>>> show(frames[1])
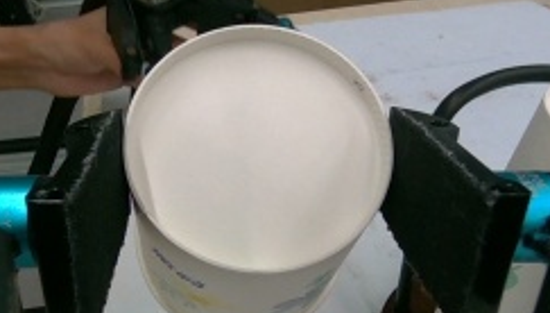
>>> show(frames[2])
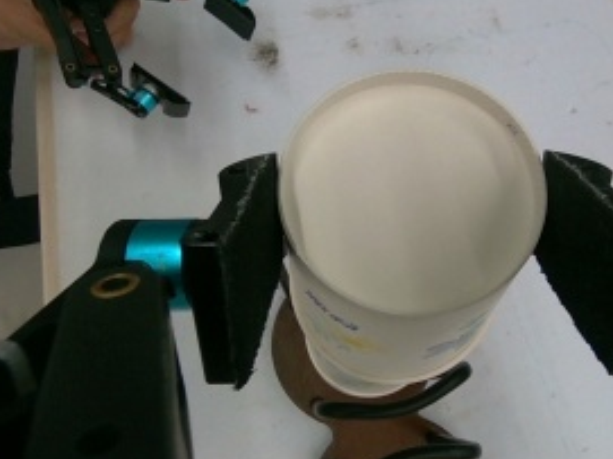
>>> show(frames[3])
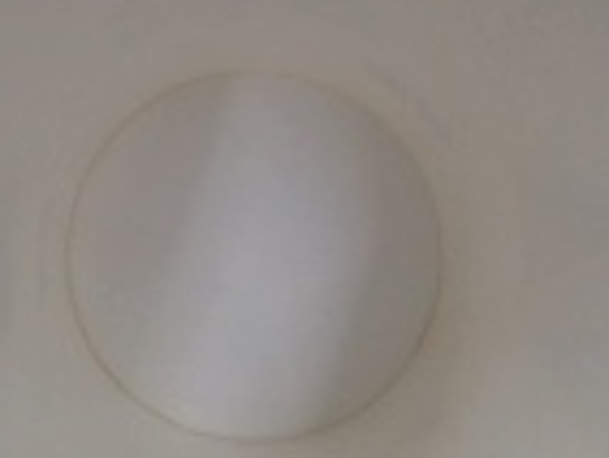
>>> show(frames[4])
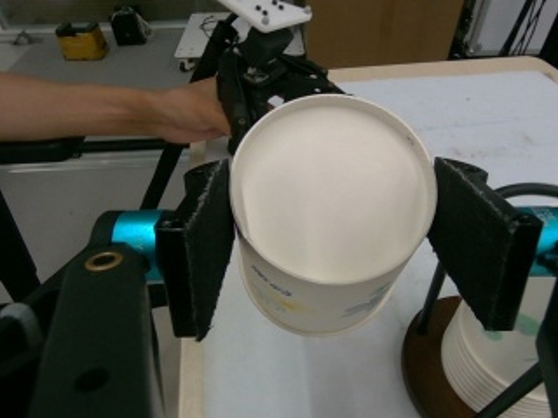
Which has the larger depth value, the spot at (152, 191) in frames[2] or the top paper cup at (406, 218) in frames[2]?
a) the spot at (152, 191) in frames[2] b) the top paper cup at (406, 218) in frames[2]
a

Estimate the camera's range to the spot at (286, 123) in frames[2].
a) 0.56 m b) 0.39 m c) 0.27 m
b

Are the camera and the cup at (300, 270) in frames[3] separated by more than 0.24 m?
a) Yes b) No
b

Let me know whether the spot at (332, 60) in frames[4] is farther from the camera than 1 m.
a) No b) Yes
b

